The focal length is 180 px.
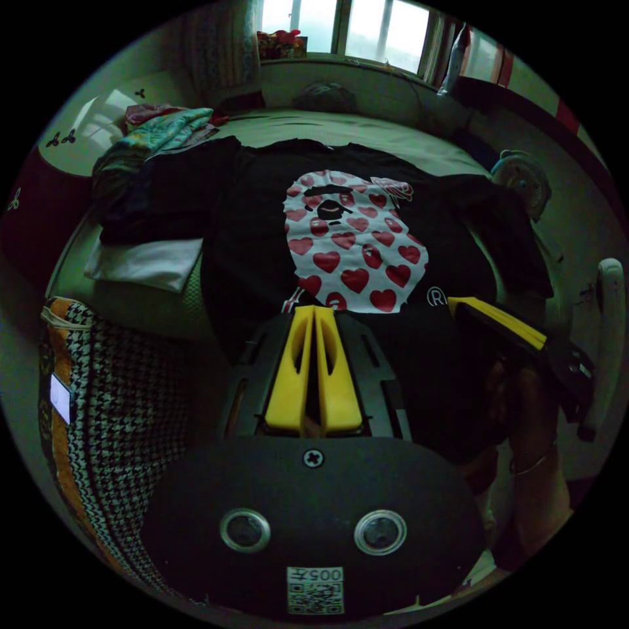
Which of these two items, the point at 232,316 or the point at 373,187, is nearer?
the point at 232,316

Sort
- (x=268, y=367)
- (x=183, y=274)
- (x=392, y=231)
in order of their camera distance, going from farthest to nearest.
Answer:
(x=392, y=231), (x=183, y=274), (x=268, y=367)

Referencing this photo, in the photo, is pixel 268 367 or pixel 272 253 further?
pixel 272 253

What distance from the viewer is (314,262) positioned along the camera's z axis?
24.6 centimetres

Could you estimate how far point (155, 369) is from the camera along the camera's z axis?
0.36 metres

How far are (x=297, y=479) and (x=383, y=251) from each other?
0.917 ft

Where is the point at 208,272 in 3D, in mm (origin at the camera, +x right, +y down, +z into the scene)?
(-154, -67, 228)

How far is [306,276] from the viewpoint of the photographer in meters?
0.24

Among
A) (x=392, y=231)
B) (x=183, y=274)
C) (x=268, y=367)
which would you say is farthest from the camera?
(x=392, y=231)

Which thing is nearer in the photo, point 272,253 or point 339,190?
point 272,253

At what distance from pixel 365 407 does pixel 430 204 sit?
0.43 meters

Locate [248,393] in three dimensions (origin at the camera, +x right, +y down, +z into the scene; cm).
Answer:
(-2.8, 3.0, 6.9)

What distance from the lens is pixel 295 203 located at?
281mm

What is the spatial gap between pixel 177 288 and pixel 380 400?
279mm

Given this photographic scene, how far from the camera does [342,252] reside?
0.25 meters

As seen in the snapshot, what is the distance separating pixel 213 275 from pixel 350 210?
244 millimetres

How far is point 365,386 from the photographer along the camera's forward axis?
0.07 m

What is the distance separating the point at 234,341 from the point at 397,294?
226 millimetres

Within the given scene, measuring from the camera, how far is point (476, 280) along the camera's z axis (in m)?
0.25

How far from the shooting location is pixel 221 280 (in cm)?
22.7

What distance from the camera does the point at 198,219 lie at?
9.45 inches

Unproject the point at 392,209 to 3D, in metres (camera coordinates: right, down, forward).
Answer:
(0.144, -0.212, 0.298)

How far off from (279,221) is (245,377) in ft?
0.87
